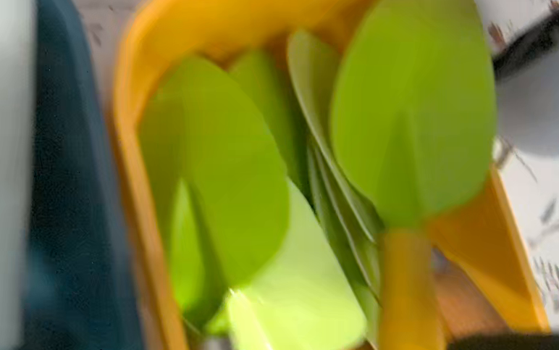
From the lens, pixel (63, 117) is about 0.146 metres away.
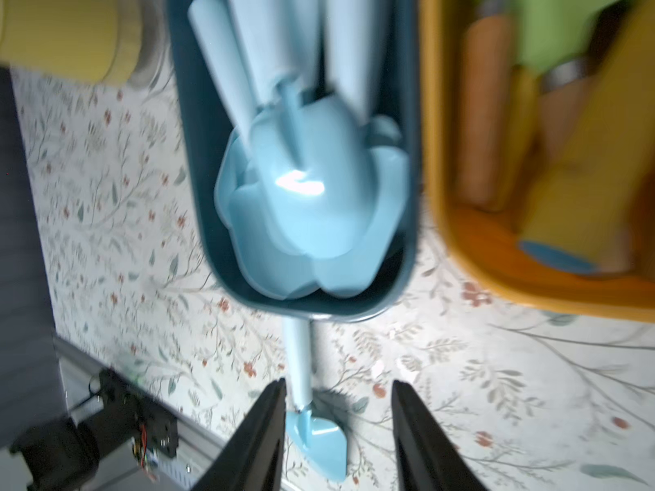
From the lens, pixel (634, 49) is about 0.090 metres away.
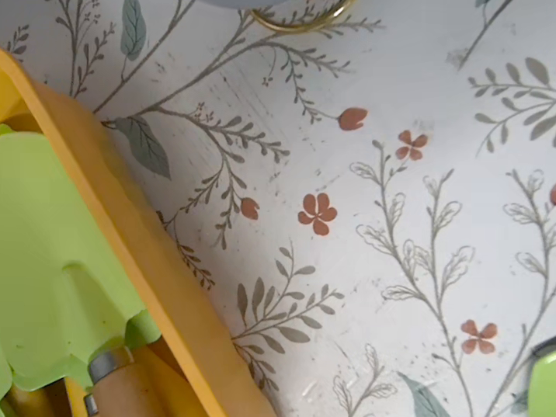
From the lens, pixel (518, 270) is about 0.205 metres away.
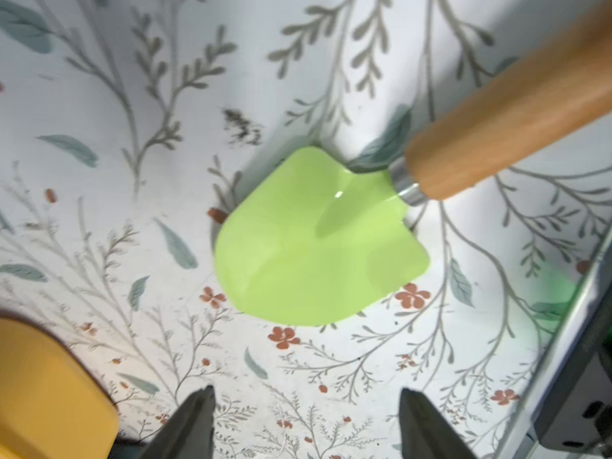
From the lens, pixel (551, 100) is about 0.082 metres away.
